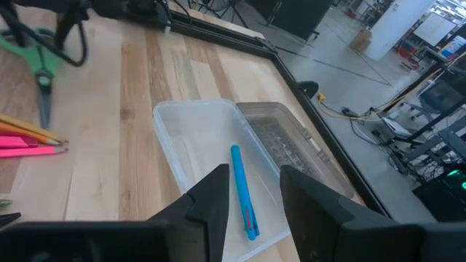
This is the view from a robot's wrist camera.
Up or down relative to the camera picture to get the arm pointing at the blue pen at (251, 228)? down
Fingertips: closer than 5 in to the yellow pencil at (7, 119)? Reply YES or NO. NO
Looking down the gripper's axis, how far ahead of the tips is the blue pen (inches)? Roughly is fine. Just the number. 5
